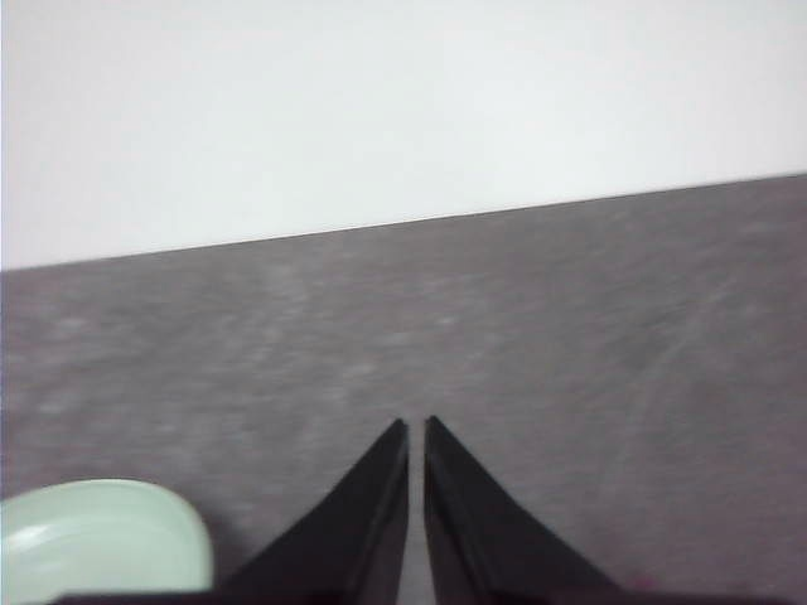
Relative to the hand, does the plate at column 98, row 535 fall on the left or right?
Going by the photo, left.
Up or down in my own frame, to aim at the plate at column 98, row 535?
The answer is down.
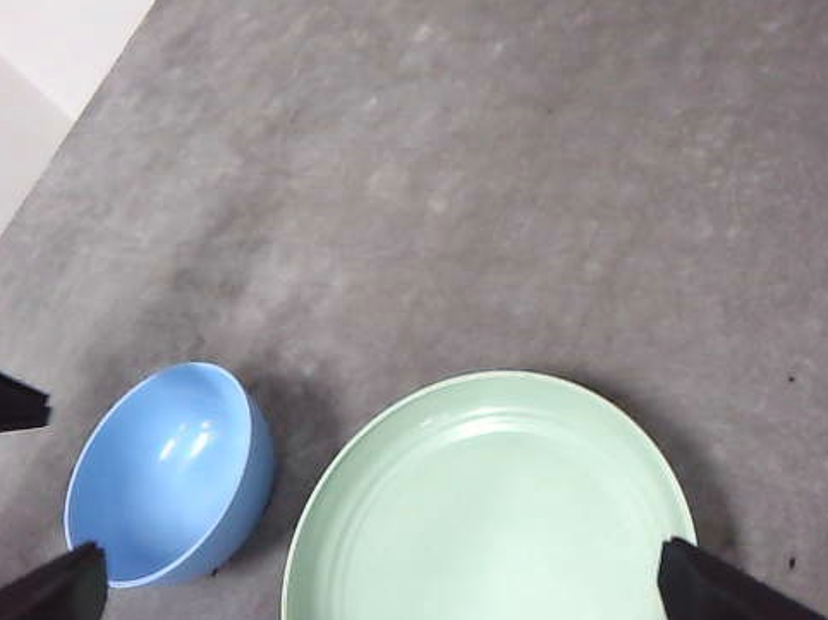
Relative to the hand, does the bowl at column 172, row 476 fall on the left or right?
Going by the photo, left.
